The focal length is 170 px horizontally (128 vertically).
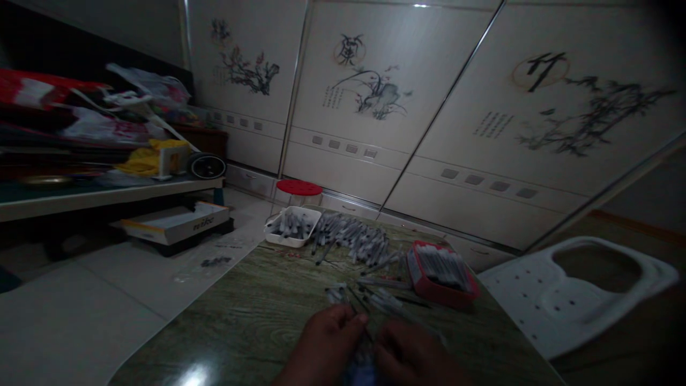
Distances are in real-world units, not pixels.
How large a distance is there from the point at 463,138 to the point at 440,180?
0.343m

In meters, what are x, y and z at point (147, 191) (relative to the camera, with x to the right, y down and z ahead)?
(-0.925, -0.043, 0.805)

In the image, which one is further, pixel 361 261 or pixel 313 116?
pixel 313 116

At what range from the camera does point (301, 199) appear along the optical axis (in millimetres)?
1524

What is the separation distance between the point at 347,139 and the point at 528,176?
1.177 m

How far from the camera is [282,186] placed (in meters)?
1.156

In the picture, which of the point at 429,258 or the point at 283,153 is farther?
the point at 283,153

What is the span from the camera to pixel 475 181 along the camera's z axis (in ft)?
3.564

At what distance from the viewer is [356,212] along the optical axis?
1.416 m

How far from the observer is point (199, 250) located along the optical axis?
997mm

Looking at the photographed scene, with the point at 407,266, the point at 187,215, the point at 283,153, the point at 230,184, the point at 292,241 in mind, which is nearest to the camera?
the point at 292,241

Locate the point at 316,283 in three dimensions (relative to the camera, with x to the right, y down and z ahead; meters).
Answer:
(-0.064, 0.257, 0.388)

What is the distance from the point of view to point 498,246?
126.2 cm

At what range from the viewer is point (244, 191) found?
1866 mm

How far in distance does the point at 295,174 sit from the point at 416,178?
1013 mm

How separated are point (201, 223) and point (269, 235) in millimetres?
793

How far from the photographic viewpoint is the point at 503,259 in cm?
131.0

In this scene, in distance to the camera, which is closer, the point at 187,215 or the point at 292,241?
the point at 292,241

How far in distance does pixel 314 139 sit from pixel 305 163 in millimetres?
272

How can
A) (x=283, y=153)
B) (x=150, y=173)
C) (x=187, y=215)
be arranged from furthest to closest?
(x=283, y=153) → (x=187, y=215) → (x=150, y=173)

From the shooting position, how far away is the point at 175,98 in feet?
3.923

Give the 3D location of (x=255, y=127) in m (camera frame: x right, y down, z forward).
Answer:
(-0.758, -0.804, 1.461)

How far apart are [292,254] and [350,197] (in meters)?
0.998
